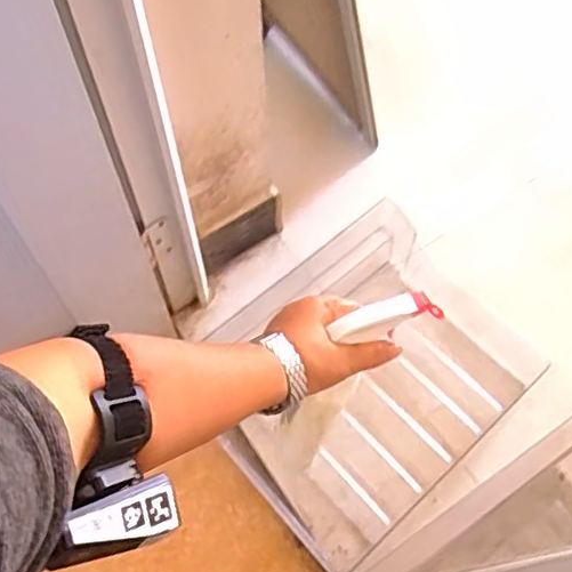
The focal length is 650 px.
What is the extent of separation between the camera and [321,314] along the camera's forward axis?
539mm

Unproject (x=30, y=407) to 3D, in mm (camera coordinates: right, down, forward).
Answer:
(-111, 53, 284)

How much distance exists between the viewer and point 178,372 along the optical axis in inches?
15.47

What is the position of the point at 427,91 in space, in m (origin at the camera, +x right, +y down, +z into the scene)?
(0.257, -0.352, 1.170)

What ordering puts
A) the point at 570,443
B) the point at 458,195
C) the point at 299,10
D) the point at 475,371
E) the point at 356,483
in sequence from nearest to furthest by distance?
the point at 570,443 → the point at 356,483 → the point at 475,371 → the point at 458,195 → the point at 299,10

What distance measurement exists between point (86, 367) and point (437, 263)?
0.762m

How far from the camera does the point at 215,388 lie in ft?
1.385

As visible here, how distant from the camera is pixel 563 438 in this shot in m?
0.678

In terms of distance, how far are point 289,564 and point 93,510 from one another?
1.825 ft

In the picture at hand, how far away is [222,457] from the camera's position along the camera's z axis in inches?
34.46

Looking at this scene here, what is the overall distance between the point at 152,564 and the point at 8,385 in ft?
2.068

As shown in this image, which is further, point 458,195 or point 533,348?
point 458,195

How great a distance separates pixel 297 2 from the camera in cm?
131.8

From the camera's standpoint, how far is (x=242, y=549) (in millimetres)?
836

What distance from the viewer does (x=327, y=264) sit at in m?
0.932

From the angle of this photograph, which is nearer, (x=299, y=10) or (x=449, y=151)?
(x=449, y=151)

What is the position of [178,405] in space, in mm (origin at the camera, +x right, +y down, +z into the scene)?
(-64, 71, 391)

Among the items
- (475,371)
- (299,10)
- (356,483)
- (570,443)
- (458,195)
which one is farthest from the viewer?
(299,10)

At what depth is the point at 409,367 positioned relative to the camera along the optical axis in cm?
91.1

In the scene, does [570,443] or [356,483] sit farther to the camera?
[356,483]

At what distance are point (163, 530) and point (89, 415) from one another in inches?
3.01

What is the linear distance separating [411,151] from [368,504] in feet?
1.902
